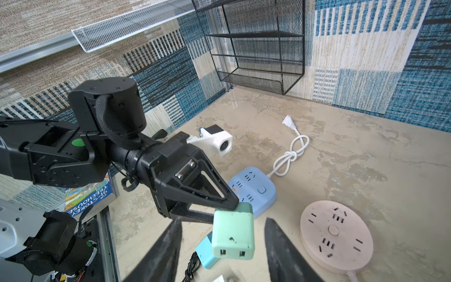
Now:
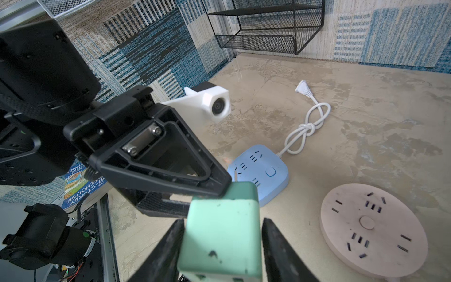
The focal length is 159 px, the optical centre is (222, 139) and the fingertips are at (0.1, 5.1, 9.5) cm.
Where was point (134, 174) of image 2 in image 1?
[184, 192]
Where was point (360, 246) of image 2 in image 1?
[328, 248]
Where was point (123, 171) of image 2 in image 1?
[179, 190]
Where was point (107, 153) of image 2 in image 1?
[168, 178]
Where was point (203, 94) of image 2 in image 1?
[214, 136]
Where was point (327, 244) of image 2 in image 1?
[304, 247]
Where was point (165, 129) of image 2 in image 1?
[197, 164]
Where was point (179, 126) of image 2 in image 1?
[206, 163]
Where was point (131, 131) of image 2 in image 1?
[177, 163]
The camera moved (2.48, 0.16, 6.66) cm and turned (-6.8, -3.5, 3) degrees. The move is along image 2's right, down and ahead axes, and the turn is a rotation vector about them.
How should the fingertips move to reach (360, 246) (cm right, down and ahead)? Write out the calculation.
Same point in image 1: (328, 248)
Lens distortion: small, but non-square pixels can throw off triangulation
Estimated depth ~ 18.9 cm
Right of the camera ~ 16.4 cm
Down from the camera ~ 11.9 cm
From the fingertips = (right, down, depth) - fingertips = (16.4, 11.9, 18.9) - (0.1, 5.1, 9.5) = (16.3, 6.8, 9.4) cm
Would closing now pinch that exact spot? no
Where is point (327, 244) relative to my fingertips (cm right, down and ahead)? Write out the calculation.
Same point in image 1: (304, 247)
Lens distortion: small
With the camera's turn undone = (304, 247) rotated by (6.8, 3.5, -3) degrees = (315, 220)
Parallax in y = 220 - 244 = -24 px
Pixels from centre = 220 - 139 = 81 px
Depth = (focal length * move down - pixels from centre * move ahead) / parallax = (159 * 0.16 - 81 * 6.66) / (-24) = (25.44 - 539.46) / (-24) = -514.02 / (-24) = 21.4 cm
Right of the camera ~ 14.1 cm
Down from the camera ~ 13.2 cm
From the fingertips = (right, down, depth) - fingertips = (14.1, 13.2, 21.4) - (0.1, 5.1, 9.5) = (14.0, 8.1, 11.9) cm
Would closing now pinch that exact spot? no
